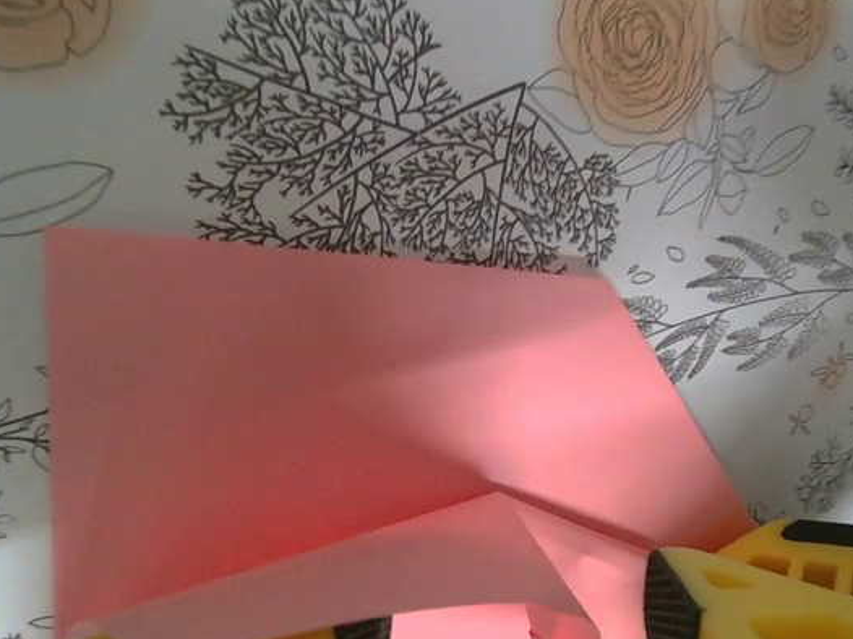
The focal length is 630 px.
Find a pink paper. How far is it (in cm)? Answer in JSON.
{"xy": [263, 406], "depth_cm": 11.2}
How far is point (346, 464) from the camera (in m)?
0.121
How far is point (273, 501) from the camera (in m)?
0.116
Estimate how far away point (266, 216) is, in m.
0.106
